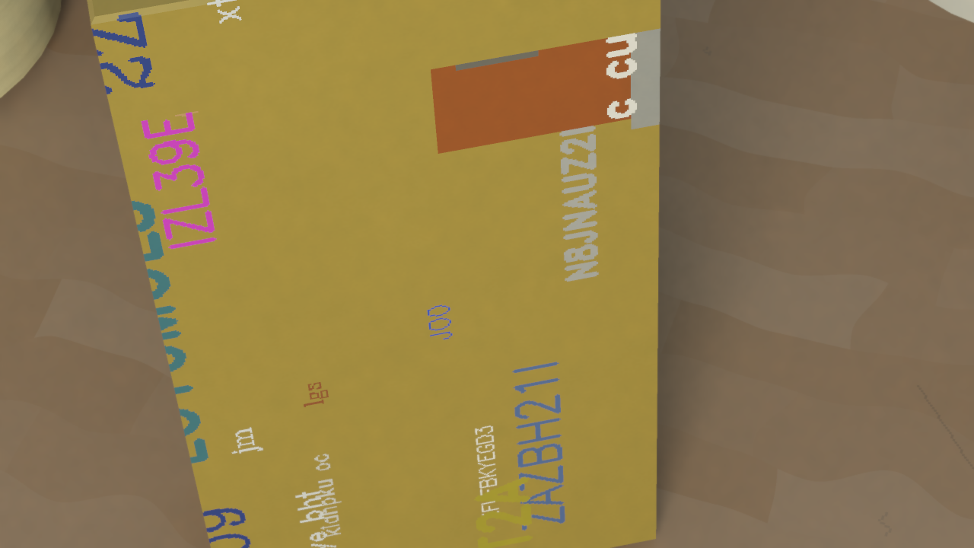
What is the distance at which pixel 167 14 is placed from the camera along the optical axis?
0.42m

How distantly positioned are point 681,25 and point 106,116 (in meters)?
0.14

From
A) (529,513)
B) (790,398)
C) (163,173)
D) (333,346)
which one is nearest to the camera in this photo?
(163,173)

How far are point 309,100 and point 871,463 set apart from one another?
185 mm

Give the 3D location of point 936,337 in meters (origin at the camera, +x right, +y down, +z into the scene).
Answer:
(0.098, 0.014, 0.592)

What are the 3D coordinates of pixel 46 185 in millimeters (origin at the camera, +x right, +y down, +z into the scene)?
(-102, -20, 630)

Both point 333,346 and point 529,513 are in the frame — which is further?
point 529,513

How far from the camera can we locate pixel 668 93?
0.64 m

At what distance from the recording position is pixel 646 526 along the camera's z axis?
558mm

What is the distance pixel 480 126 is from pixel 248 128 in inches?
1.54

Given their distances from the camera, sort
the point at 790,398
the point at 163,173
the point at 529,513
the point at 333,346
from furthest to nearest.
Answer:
the point at 790,398
the point at 529,513
the point at 333,346
the point at 163,173

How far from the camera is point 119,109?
1.417 ft

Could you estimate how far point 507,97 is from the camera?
0.45m

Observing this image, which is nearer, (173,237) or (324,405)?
(173,237)

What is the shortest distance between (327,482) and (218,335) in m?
0.05

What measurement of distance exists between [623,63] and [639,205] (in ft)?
0.12

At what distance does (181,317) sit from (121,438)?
116mm

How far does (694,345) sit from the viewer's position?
59.4cm

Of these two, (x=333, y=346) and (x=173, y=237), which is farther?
(x=333, y=346)

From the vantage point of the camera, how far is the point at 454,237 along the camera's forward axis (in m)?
0.47

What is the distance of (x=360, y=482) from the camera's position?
1.724ft

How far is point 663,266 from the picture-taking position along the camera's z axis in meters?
0.61

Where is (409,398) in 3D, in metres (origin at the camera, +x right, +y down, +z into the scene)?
(-0.014, 0.023, 0.507)
